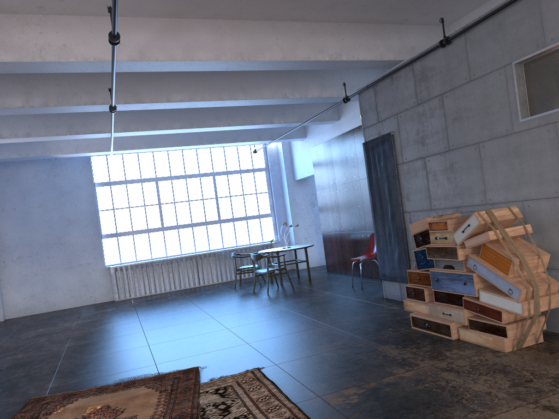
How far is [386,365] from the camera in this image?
4463 mm

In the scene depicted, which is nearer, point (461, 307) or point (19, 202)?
point (461, 307)

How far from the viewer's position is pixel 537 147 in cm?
471

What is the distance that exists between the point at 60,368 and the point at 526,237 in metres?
5.63

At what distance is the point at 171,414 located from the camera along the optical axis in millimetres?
3873

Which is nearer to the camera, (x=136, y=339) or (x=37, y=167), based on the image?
(x=136, y=339)

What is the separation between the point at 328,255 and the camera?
39.5 feet

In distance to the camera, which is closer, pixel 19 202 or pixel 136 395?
pixel 136 395

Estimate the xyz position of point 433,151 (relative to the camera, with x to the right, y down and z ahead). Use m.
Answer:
(1.71, -0.87, 6.17)

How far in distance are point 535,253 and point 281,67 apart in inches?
153

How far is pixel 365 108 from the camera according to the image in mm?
7587

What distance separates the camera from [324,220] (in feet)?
39.4

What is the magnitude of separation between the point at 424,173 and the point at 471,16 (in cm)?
233

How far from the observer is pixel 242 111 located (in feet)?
32.4

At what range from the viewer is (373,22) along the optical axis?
6580 millimetres

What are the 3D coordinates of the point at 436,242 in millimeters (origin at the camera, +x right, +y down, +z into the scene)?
(1453, 238, 5129)

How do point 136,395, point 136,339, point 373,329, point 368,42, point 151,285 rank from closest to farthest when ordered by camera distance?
1. point 136,395
2. point 373,329
3. point 368,42
4. point 136,339
5. point 151,285

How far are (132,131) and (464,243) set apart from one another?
22.1 ft

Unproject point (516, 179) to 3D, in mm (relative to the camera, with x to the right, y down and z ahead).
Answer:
(2234, -417, 5000)

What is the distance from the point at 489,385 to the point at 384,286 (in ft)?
13.3

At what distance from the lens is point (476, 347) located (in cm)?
464

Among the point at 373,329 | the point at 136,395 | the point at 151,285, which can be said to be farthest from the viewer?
the point at 151,285

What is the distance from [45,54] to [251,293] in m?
6.24
